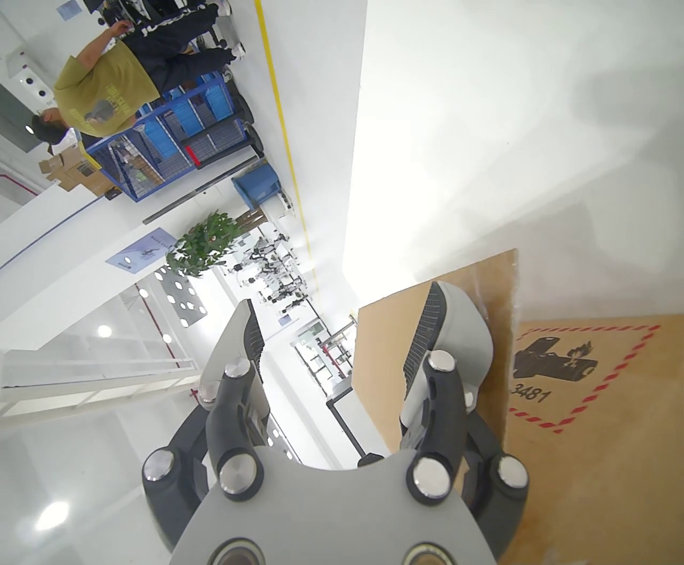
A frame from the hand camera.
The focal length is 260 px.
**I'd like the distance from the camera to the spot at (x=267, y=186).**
approximately 3.58 metres

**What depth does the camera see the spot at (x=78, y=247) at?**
approximately 2.93 metres

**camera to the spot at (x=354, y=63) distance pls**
approximately 1.10 metres

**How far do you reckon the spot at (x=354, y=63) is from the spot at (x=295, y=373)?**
approximately 5.88 metres

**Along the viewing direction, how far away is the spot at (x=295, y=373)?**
approximately 6.02 metres

